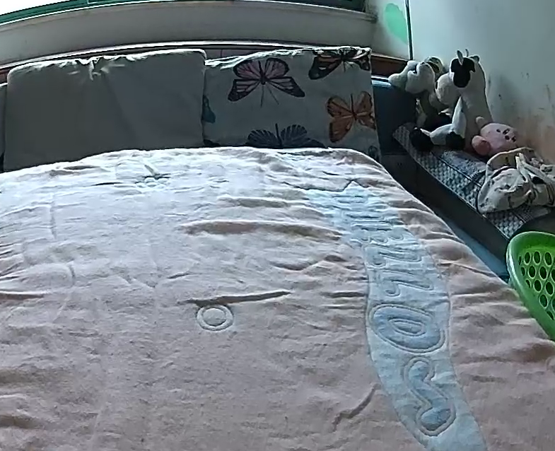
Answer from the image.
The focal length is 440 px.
### Tell me the depth offset from pixel (531, 421) to pixel (457, 261).
(A) 28 cm
(B) 17 cm
B

### How far does the camera sit from pixel (179, 76)?
(A) 57 cm
(B) 118 cm
B

### When you look at this picture and think about how far things are from the camera, which would you say is nearer, pixel (59, 254) or pixel (136, 301)?
(A) pixel (59, 254)
(B) pixel (136, 301)
B

### How far do you reckon pixel (462, 165) is from pixel (141, 261)?
(A) 550 cm
(B) 1203 cm
(C) 252 cm
(D) 115 cm
D

### Given pixel (462, 165) and pixel (141, 261), return the one farther from the camera.
(A) pixel (141, 261)
(B) pixel (462, 165)
B

